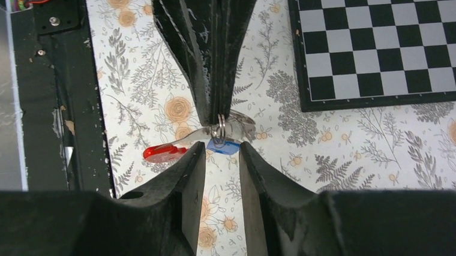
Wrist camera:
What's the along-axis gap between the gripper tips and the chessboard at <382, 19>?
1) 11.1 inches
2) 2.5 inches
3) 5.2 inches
1) 11.1 inches
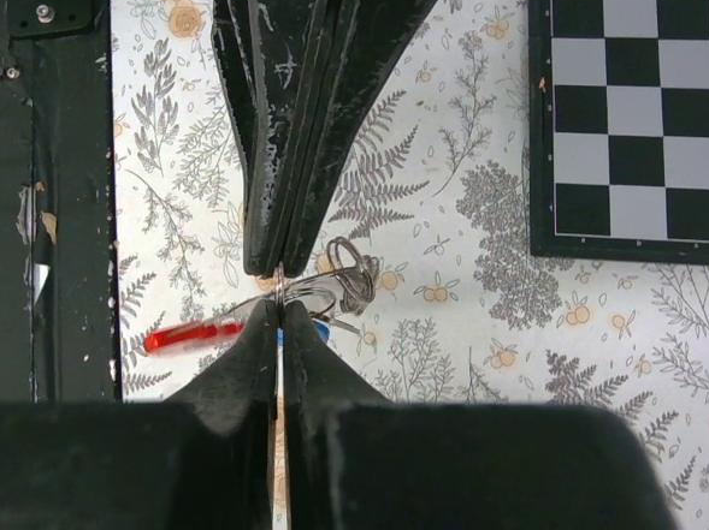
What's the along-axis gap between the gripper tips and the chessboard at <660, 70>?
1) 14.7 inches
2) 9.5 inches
2) 9.5 inches
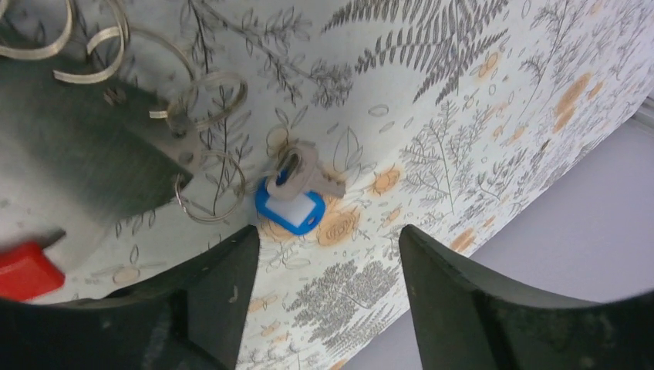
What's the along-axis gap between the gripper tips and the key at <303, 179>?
0.5 inches
